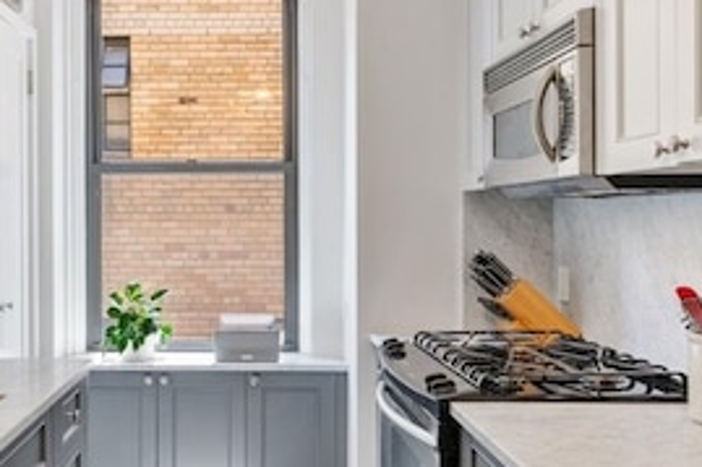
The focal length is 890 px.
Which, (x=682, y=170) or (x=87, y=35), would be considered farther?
(x=87, y=35)

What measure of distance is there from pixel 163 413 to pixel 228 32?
1.76 metres

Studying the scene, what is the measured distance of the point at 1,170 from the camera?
309 cm

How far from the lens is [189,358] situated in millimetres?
3855

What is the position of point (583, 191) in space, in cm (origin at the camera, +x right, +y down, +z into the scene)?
(63, -12, 257)

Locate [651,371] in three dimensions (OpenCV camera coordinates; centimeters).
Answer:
(74, 35, 237)

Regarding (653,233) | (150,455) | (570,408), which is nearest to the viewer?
(570,408)

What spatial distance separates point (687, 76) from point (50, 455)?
1655 millimetres

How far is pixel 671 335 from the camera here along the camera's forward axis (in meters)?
2.47

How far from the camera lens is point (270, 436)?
3692mm

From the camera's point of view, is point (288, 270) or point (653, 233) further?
point (288, 270)

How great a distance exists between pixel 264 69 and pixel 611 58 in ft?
7.46

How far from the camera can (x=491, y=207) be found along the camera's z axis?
3.35m

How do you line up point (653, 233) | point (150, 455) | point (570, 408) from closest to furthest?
point (570, 408) < point (653, 233) < point (150, 455)

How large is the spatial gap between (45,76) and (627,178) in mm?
2263

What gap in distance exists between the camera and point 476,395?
2119 millimetres

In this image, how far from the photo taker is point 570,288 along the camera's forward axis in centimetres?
320

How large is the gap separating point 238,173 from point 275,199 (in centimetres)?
21

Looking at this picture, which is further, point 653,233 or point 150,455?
point 150,455

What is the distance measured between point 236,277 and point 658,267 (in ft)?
6.81

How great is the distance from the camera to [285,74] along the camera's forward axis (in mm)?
4135

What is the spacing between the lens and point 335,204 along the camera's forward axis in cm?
392

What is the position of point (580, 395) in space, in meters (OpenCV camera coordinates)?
(0.50, 0.36, 2.09)
